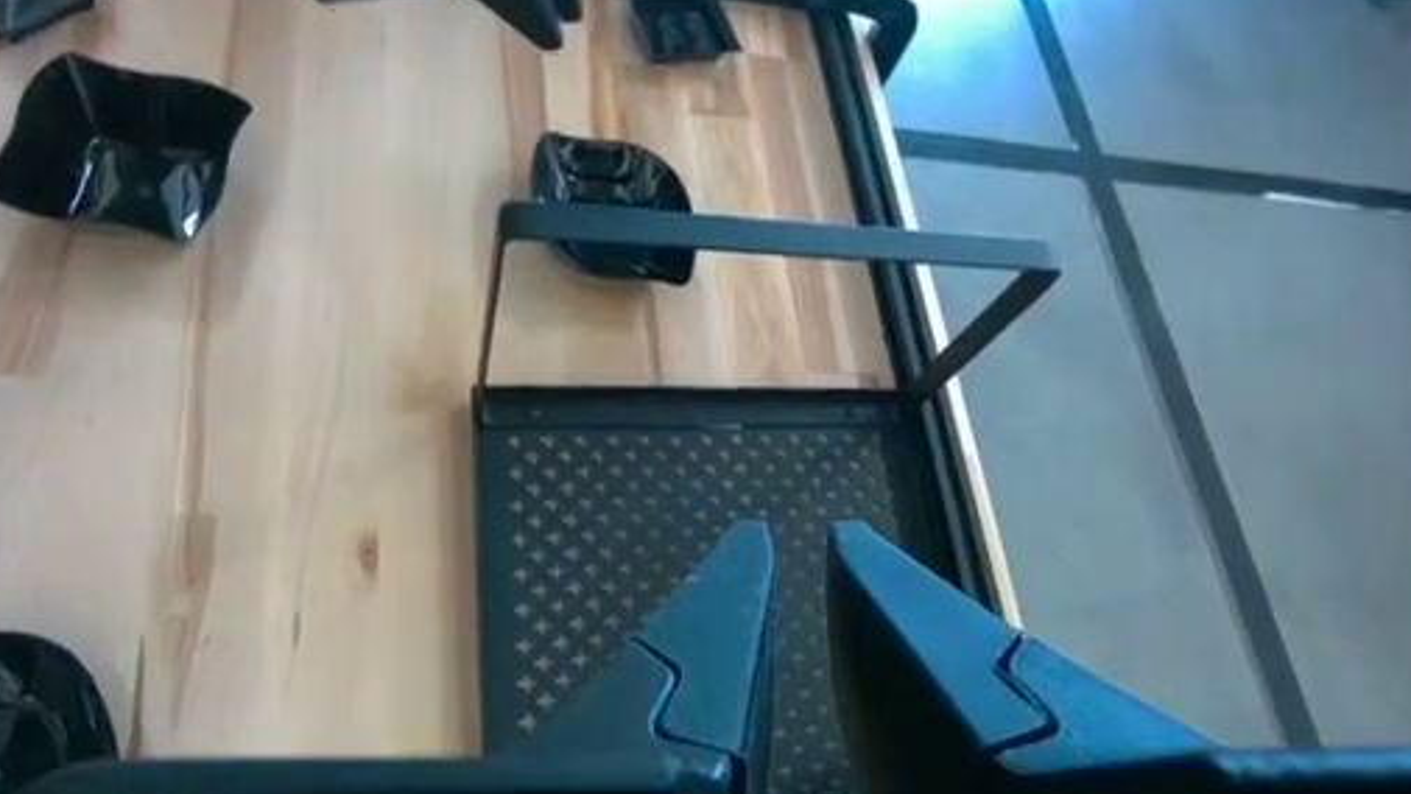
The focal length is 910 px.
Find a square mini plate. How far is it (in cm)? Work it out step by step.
Location: (685, 32)
Edge pixels: (634, 26), (726, 18)
Apparent size = sqrt((726 - 634)**2 + (26 - 18)**2) = 92 px
Physical size ~ 5.9 cm
Depth = focal length * physical size / apparent size = 910 * 5.9 / 92 = 58.4 cm
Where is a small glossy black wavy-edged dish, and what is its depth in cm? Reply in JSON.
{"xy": [113, 157], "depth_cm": 41.0}
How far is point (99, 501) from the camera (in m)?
0.370
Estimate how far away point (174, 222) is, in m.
0.417
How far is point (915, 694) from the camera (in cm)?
7.4
